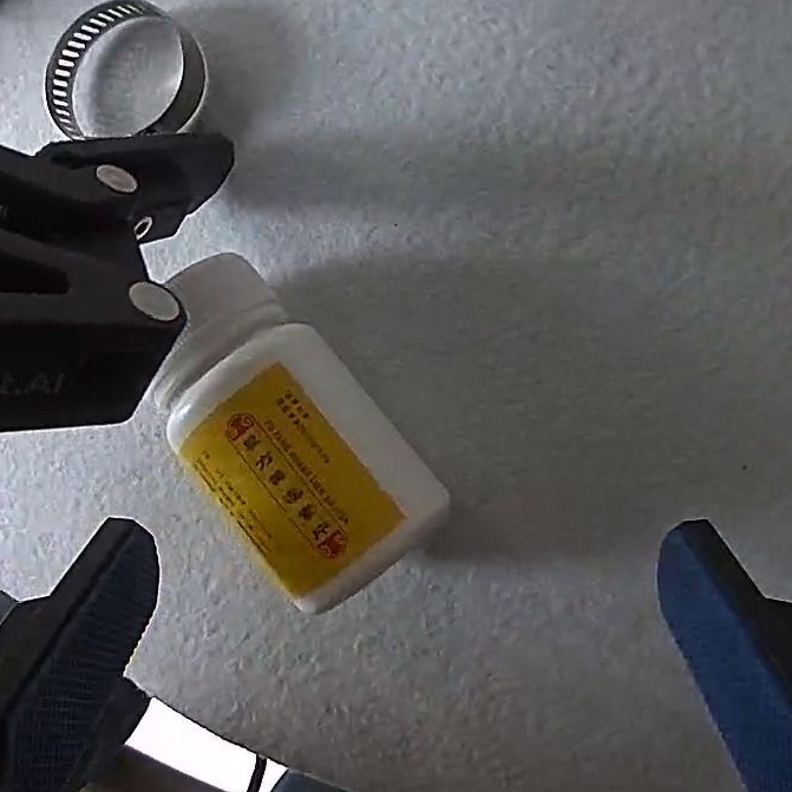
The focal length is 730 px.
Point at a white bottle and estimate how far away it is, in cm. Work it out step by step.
Location: (300, 432)
Edge pixels: (202, 488), (347, 369)
Size in the image = sqrt((347 - 202)^2 + (488 - 369)^2) = 188 px
True size: about 3.5 cm
Depth = focal length * true size / size in the image = 730 * 3.5 / 188 = 13.6 cm
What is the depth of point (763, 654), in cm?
7.3
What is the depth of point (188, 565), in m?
0.18
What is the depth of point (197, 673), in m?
0.18
